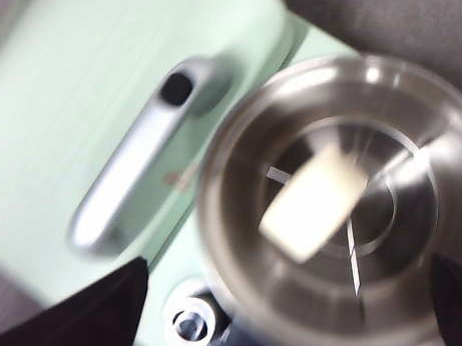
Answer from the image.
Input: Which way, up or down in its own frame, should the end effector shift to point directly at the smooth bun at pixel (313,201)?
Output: down
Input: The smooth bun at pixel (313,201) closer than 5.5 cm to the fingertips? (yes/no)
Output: no
